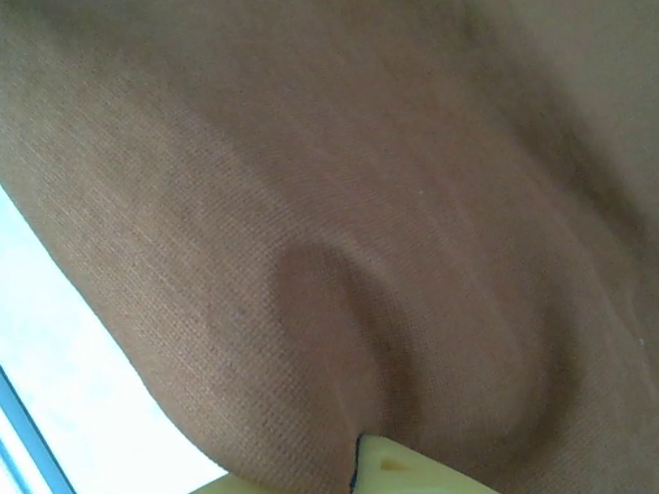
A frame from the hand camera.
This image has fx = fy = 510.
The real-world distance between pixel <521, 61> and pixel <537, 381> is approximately 94 mm.
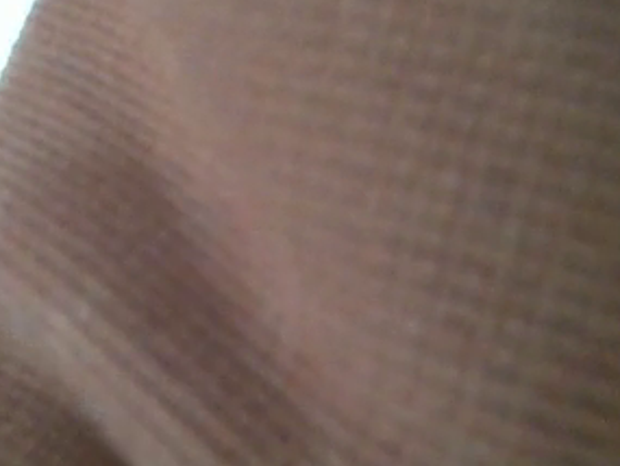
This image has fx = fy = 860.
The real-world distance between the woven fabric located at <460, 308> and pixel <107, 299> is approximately 25 mm.
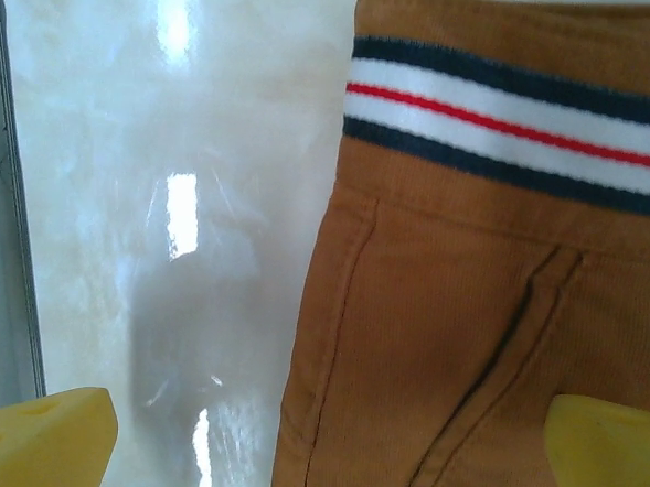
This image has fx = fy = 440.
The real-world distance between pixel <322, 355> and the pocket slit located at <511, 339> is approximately 43 mm.
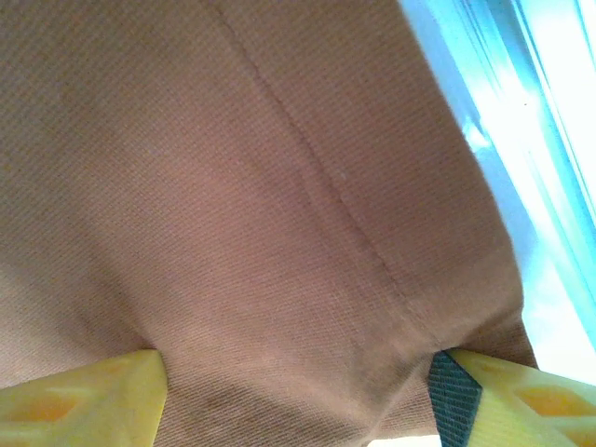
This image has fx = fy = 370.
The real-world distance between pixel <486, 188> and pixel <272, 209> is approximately 42 mm.
